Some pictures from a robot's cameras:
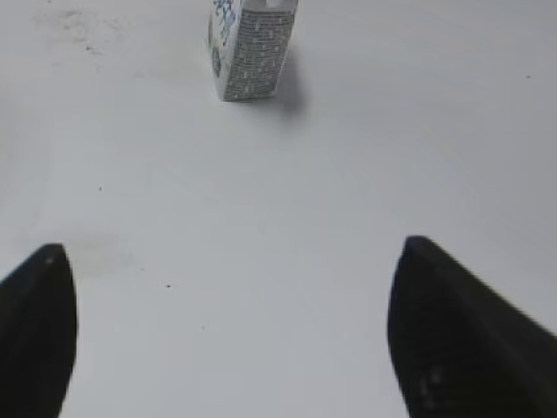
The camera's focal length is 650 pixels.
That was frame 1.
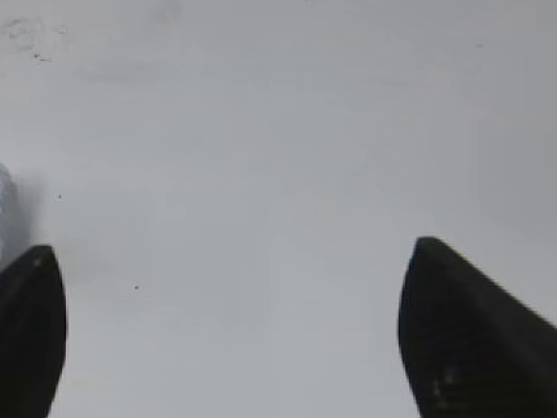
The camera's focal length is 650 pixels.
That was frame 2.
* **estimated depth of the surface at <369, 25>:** 51.0 centimetres
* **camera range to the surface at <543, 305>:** 38.5 centimetres
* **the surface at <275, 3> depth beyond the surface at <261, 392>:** 17.9 centimetres
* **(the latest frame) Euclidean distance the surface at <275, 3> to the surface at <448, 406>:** 45.3 centimetres
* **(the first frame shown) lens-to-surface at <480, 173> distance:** 44.6 centimetres
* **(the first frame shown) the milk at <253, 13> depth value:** 37.8 centimetres
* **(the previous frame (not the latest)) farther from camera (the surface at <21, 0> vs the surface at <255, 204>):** The surface at <21, 0>
